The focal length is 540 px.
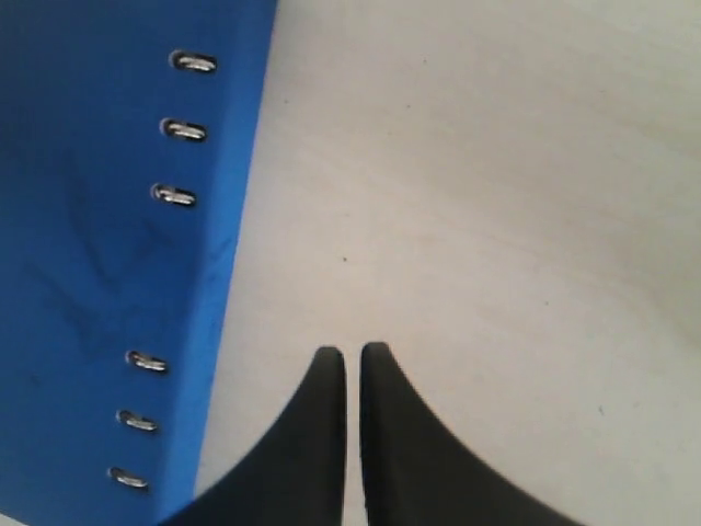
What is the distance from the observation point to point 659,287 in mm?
153

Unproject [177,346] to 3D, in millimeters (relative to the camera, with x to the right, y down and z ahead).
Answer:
(-54, 33, 171)

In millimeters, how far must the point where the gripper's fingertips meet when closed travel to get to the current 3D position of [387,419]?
35

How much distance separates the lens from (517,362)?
0.533 feet

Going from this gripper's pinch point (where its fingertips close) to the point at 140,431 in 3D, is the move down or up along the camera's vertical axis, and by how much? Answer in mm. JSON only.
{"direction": "down", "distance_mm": 28}

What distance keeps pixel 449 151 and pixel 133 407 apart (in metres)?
0.129

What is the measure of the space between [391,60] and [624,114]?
0.067 m

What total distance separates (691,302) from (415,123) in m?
0.093

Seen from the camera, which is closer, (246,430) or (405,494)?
(405,494)

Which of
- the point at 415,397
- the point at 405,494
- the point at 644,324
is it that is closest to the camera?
the point at 405,494

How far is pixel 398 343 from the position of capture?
0.554 ft

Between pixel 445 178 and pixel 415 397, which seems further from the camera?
pixel 445 178

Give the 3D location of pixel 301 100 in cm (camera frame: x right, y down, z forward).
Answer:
(-1.5, -4.4, 16.8)

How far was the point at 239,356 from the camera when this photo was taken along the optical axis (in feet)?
0.588

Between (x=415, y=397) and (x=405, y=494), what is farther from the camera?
(x=415, y=397)

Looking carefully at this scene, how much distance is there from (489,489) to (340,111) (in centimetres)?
12.4

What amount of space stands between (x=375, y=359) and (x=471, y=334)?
6.5 centimetres

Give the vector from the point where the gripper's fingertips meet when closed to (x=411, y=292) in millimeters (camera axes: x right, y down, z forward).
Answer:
(18, -18, 46)

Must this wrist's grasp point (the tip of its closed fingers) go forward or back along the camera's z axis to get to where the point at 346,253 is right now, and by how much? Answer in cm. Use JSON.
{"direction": "forward", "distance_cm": 4.9}

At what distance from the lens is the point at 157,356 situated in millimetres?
173

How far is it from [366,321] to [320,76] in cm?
7.8

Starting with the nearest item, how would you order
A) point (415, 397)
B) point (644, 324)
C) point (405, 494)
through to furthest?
point (405, 494) → point (415, 397) → point (644, 324)

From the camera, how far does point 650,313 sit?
0.154 metres

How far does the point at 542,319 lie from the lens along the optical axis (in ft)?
0.525

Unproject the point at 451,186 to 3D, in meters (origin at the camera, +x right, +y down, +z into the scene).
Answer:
(0.031, -0.016, 0.162)

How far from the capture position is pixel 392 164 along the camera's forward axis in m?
0.164

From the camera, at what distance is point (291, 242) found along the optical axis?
0.172 metres
